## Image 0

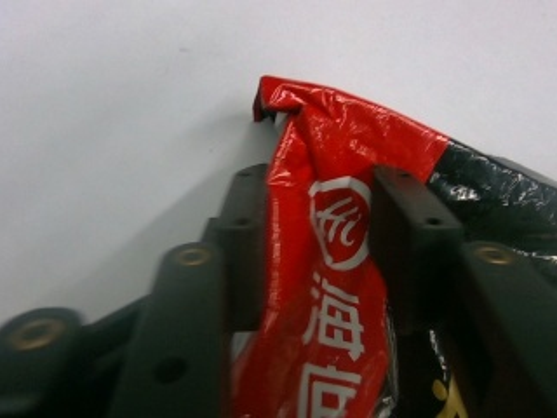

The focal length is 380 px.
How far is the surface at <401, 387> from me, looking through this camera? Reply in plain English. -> The camera depth at the surface at <401, 387> is 86 mm.
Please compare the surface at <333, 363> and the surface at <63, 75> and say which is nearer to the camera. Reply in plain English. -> In this photo, of the surface at <333, 363> and the surface at <63, 75>, the one closer to the camera is the surface at <333, 363>.
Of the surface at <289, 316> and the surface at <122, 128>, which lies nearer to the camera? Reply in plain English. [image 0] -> Measured from the camera, the closer of the surface at <289, 316> and the surface at <122, 128> is the surface at <289, 316>.
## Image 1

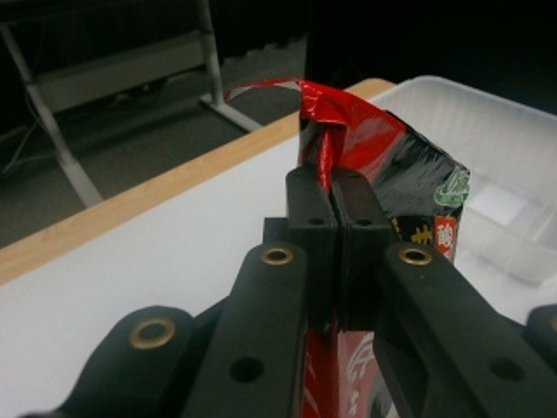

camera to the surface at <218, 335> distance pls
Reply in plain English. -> From where the picture was taken, the surface at <218, 335> is about 57 mm away.
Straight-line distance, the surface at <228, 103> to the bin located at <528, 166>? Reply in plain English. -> In the real scene, the surface at <228, 103> and the bin located at <528, 166> are separated by 1804 mm, point to point.
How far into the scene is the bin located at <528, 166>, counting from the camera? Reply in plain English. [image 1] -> The camera sees the bin located at <528, 166> at a depth of 401 mm.
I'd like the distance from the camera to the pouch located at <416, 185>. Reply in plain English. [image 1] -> Along the camera's viewing axis, the pouch located at <416, 185> is 140 mm out.
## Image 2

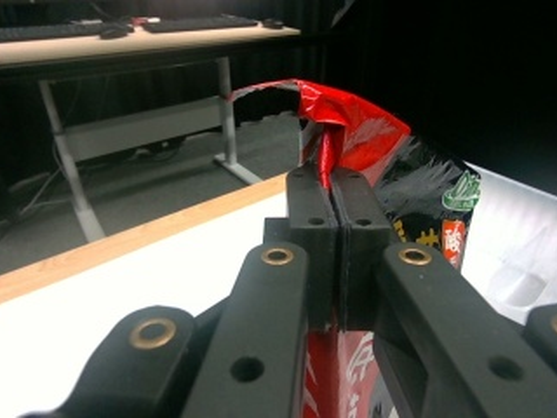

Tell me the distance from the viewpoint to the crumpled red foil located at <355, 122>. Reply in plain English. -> The camera's distance to the crumpled red foil located at <355, 122> comes out to 119 mm.
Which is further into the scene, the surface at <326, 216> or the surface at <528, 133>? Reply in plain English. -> Of the surface at <326, 216> and the surface at <528, 133>, the one farther from the camera is the surface at <528, 133>.
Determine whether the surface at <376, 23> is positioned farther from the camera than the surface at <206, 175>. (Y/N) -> N.
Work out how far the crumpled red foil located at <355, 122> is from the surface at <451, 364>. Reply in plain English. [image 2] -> The distance of the crumpled red foil located at <355, 122> from the surface at <451, 364> is about 84 mm.
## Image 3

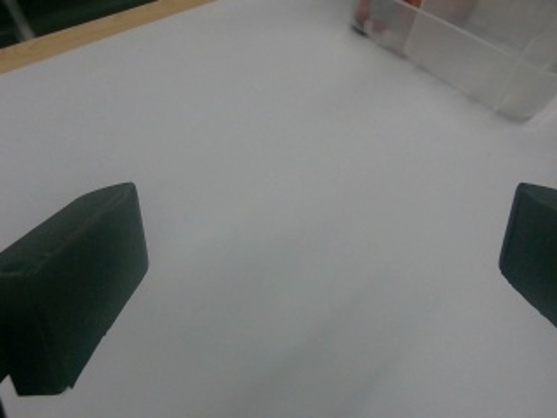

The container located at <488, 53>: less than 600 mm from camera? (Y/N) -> Y.
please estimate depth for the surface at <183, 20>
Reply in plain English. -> The distance between the lens and the surface at <183, 20> is 410 mm.
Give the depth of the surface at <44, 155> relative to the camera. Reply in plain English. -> The estimated depth of the surface at <44, 155> from the camera is 283 mm.
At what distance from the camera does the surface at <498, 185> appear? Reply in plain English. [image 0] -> The surface at <498, 185> sits 98 mm from the camera.
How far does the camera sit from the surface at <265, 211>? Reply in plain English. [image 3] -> Along the camera's viewing axis, the surface at <265, 211> is 258 mm out.
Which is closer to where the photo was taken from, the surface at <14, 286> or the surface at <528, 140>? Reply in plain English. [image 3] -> Between the surface at <14, 286> and the surface at <528, 140>, the lens is nearest to the surface at <14, 286>.
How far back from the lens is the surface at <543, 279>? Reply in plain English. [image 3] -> The camera's distance to the surface at <543, 279> comes out to 74 mm.
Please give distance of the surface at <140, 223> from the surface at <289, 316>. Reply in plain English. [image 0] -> The straight-line distance between the surface at <140, 223> and the surface at <289, 316> is 48 mm.
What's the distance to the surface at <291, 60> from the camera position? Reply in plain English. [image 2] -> From the lens, the surface at <291, 60> is about 2484 mm away.
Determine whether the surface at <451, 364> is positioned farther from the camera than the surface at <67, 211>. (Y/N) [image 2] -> N.
